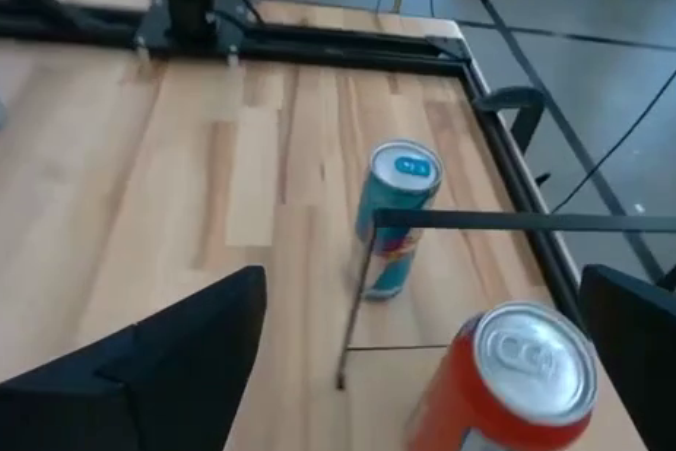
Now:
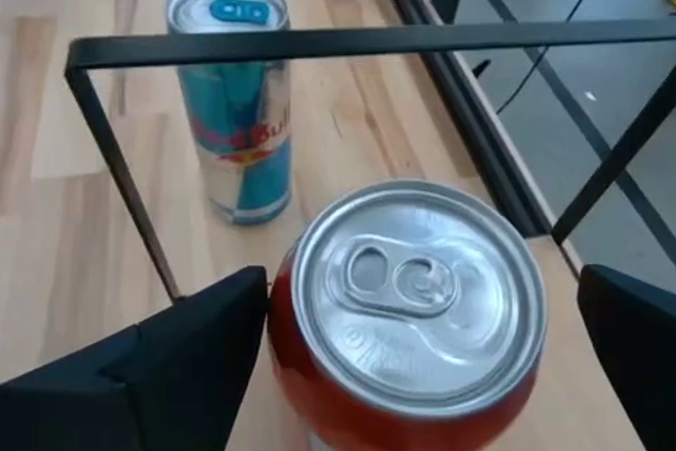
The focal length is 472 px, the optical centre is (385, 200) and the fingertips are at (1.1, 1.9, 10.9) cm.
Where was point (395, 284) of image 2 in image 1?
[523, 357]
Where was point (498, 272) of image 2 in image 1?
[573, 359]
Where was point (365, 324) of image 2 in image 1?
[508, 374]
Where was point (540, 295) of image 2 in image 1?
[596, 373]
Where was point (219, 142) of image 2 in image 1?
[378, 244]
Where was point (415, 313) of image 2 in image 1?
[533, 373]
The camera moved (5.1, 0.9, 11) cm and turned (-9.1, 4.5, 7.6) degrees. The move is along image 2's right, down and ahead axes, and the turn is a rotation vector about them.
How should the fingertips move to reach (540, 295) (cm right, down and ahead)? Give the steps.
Same point in image 1: (596, 373)
Lens distortion: too large to triangulate
Depth ~ 10.4 cm
Right of the camera = (x - centre x) * depth / focal length = (540 - 385) * 10.4 / 472 = 3.4 cm
Down from the camera = (y - centre y) * depth / focal length = (295 - 200) * 10.4 / 472 = 2.1 cm
From the fingertips = (right, down, depth) - fingertips = (3.4, 2.1, 10.4) - (1.1, 1.9, 10.9) = (2.3, 0.2, -0.5) cm
Is that point where the fingertips would close? maybe
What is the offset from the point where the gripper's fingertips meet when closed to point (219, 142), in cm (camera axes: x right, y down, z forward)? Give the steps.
Same point in image 1: (378, 244)
Lens distortion: small
With the camera's turn undone = (378, 244) rotated by (9.1, -4.5, -7.6) degrees = (342, 172)
Disparity in x = 342 - 219 = 123 px
Pixels from centre = 342 - 385 = -43 px
Depth = (focal length * move right - pixels from centre * move ahead) / disparity = (472 * 5.1 - (-43) * 11) / 123 = (2407.2 - (-473)) / 123 = 2880.2 / 123 = 23.4 cm
Right of the camera = (x - centre x) * depth / focal length = (219 - 385) * 23.4 / 472 = -8.2 cm
Down from the camera = (y - centre y) * depth / focal length = (142 - 200) * 23.4 / 472 = -2.9 cm
From the fingertips = (right, down, depth) - fingertips = (-8.2, -2.9, 23.4) - (1.1, 1.9, 10.9) = (-9.3, -4.8, 12.5) cm
Is that point where the fingertips would close? no
